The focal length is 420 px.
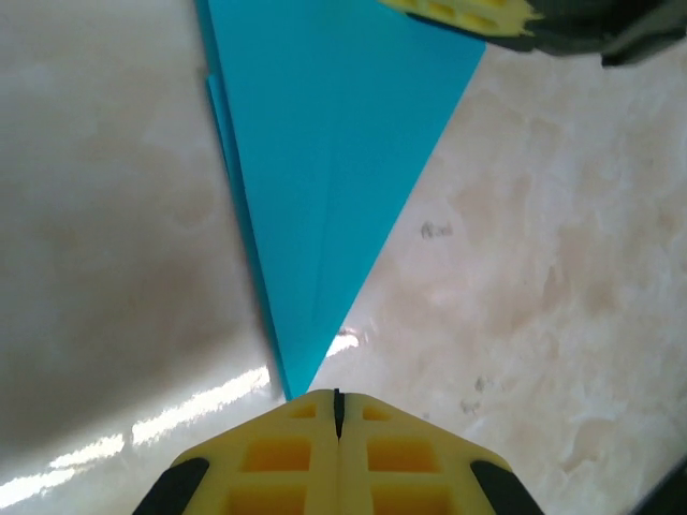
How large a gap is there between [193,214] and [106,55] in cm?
4.1

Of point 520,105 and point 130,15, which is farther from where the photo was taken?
point 520,105

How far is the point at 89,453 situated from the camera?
0.344 feet

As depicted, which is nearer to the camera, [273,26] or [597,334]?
[273,26]

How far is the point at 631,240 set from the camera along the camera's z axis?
0.717ft

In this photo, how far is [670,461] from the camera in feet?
0.919

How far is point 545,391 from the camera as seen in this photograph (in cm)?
19.8

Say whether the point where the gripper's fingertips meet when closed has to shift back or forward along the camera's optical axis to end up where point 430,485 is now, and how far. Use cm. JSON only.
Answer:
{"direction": "back", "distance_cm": 3.5}

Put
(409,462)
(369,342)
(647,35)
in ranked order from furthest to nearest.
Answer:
(369,342)
(647,35)
(409,462)

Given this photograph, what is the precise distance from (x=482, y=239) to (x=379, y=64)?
0.076m

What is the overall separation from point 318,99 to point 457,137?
0.186ft

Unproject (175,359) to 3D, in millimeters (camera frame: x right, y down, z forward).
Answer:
(-43, 26, 112)

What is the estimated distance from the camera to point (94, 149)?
9.7 centimetres

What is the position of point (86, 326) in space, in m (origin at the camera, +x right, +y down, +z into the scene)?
(-0.060, 0.016, 0.101)

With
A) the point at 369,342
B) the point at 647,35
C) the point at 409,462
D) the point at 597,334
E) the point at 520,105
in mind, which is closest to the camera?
the point at 409,462

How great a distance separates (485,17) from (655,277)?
20.7 cm

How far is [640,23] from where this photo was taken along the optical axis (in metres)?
0.085

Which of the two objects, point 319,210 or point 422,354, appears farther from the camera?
point 422,354

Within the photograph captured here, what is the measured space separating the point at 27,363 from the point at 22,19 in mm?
74

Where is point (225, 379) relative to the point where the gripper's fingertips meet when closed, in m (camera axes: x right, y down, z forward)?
(-0.032, -0.001, 0.026)

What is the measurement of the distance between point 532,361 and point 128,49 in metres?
0.191

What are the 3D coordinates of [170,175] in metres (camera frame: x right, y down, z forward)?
(-0.042, -0.022, 0.106)

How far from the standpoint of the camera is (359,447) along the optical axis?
0.224 feet

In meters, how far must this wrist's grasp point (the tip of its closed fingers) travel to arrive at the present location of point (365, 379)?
0.052

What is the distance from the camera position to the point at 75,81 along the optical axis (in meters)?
0.093

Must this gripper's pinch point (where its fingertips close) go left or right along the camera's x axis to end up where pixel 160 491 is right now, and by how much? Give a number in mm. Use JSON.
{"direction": "left", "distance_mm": 25}

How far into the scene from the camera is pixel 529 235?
17.7cm
